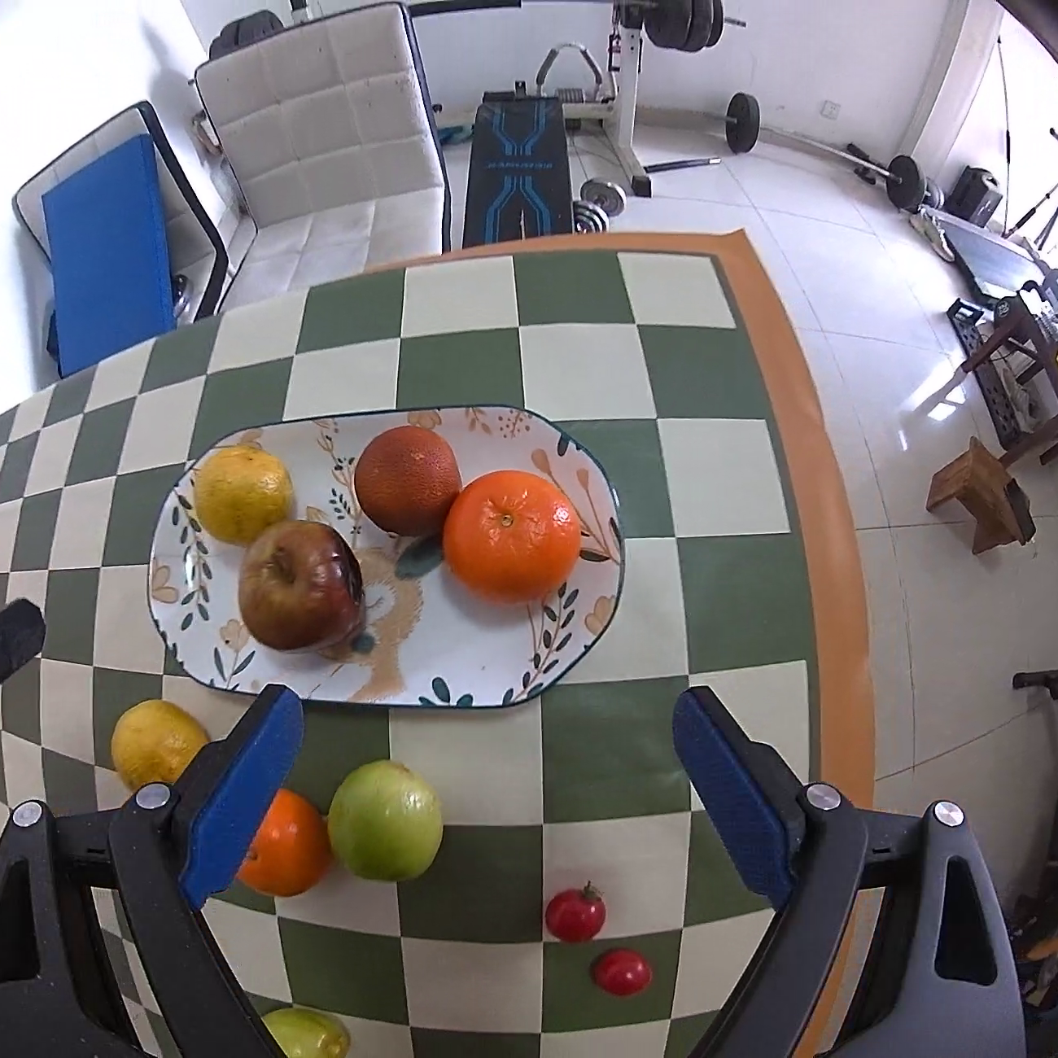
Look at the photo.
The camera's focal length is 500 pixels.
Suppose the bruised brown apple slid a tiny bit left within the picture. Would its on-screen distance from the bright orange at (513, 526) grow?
yes
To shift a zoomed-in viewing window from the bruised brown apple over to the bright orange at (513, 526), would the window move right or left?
right
